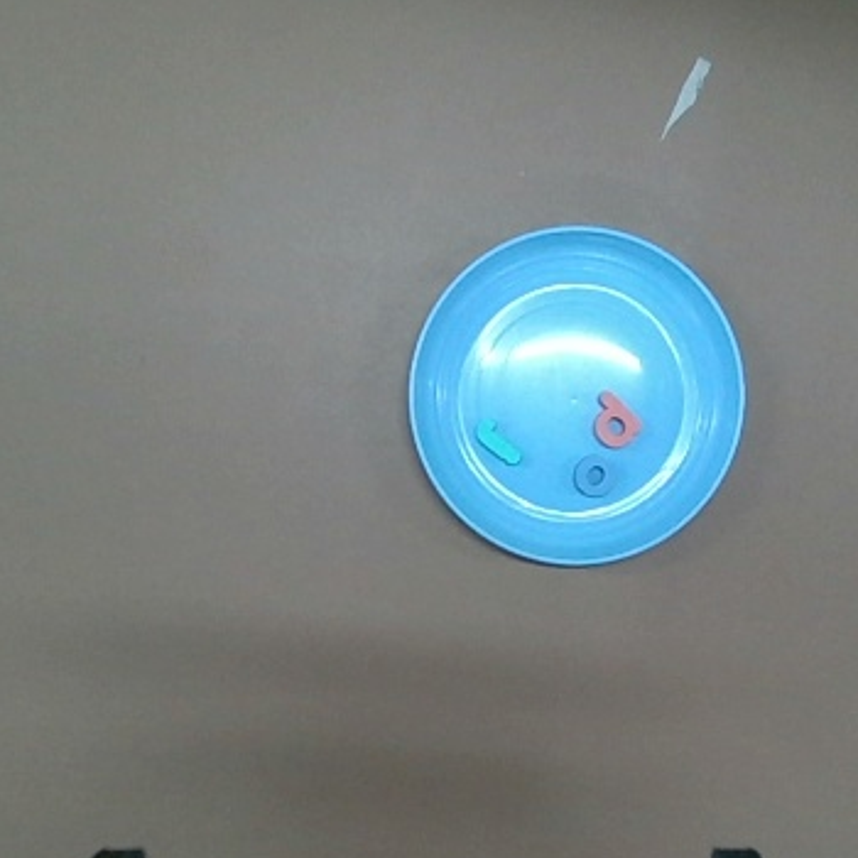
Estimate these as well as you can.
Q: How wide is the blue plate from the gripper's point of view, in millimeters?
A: 199 mm.
